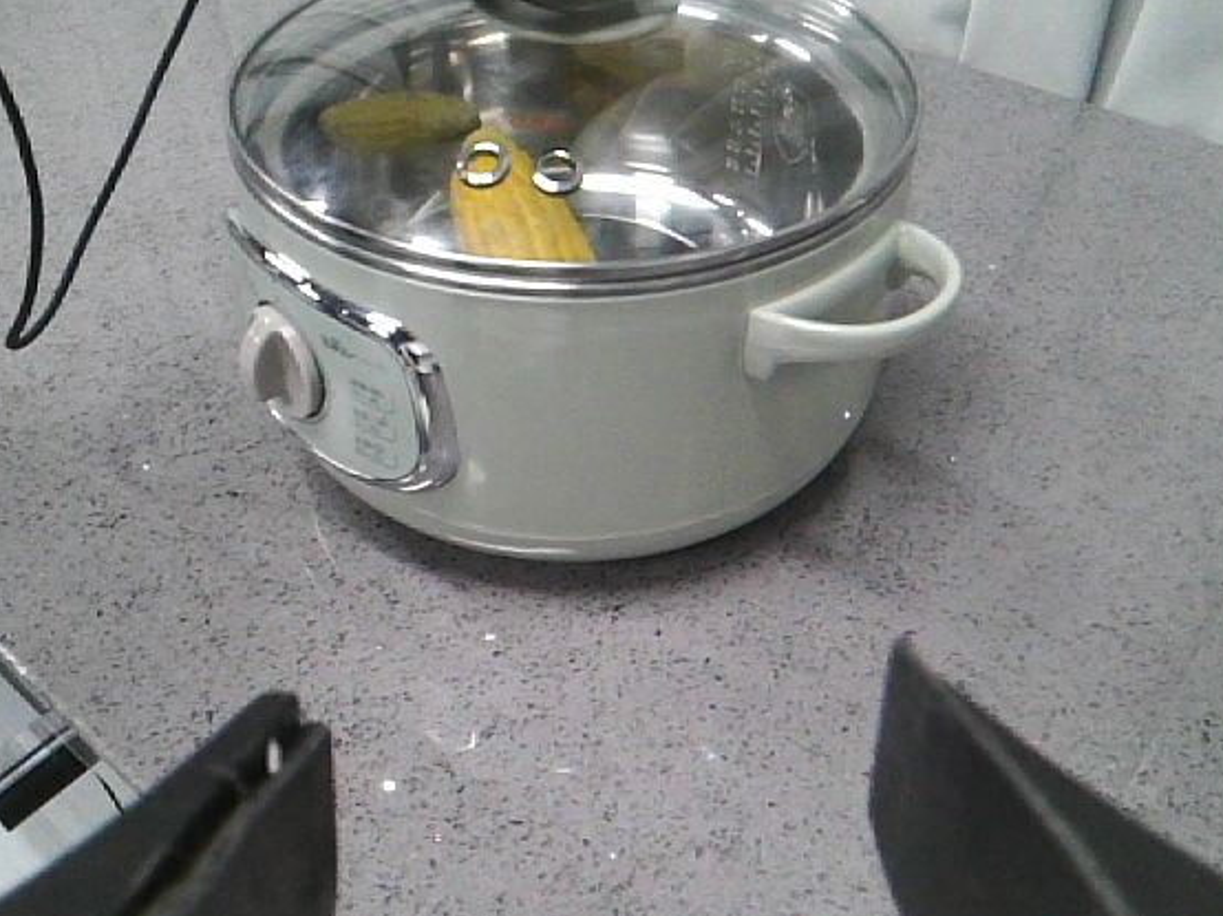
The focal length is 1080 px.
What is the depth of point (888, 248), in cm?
34.1
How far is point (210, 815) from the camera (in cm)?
8.8
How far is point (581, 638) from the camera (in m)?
0.383
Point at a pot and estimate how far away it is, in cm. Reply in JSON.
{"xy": [605, 268], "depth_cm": 30.2}
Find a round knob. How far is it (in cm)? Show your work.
Location: (281, 369)
Opposite edges: (245, 331), (322, 408)
Span in the image = √((322 − 245)² + (408 − 331)²) = 109 px
Actual span ≈ 3.4 cm
Distance = focal length × actual span ÷ span in the image = 1080 × 3.4 ÷ 109 = 33.7 cm
